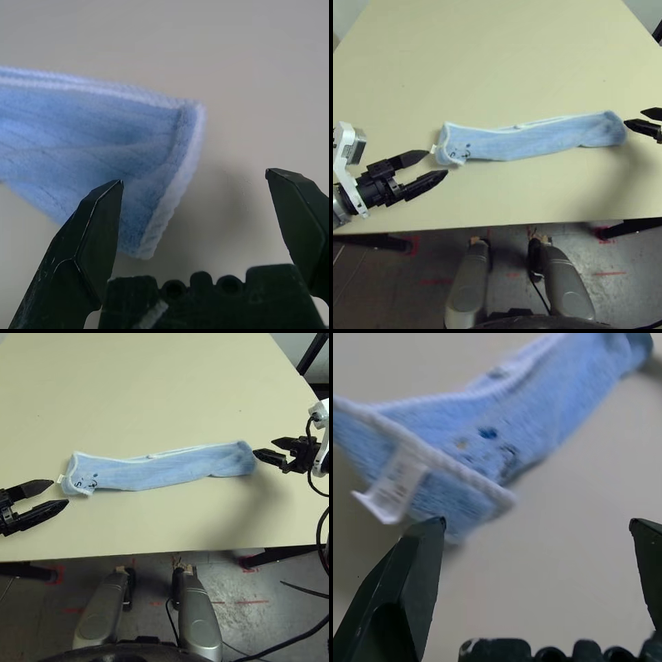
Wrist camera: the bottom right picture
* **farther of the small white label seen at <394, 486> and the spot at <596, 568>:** the spot at <596, 568>
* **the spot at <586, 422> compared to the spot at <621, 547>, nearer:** the spot at <621, 547>
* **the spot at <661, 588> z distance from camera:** 9.6 centimetres
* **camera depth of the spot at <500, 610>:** 19.1 centimetres
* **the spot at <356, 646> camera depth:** 6.6 centimetres
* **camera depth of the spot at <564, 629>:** 19.6 centimetres
